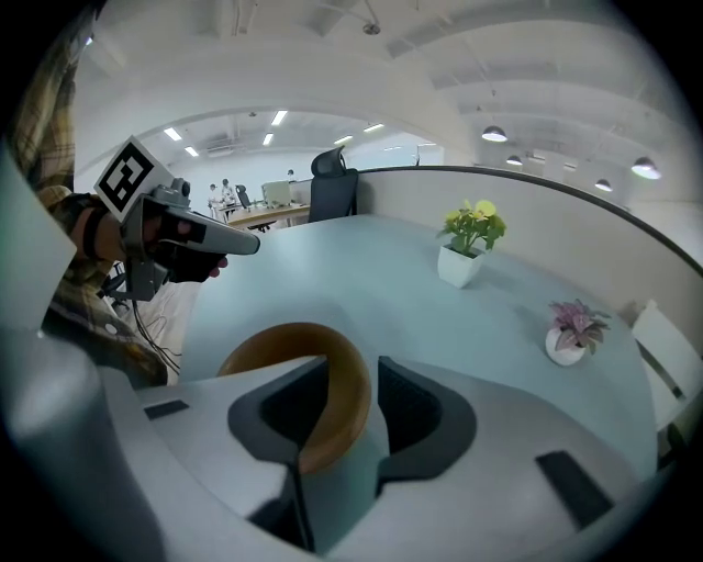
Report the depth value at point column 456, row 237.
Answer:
25.6 centimetres
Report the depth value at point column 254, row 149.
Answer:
391.6 centimetres
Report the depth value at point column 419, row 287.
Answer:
28.9 centimetres
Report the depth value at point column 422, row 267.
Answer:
35.4 centimetres
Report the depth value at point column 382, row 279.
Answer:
31.6 centimetres
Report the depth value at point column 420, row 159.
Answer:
407.6 centimetres
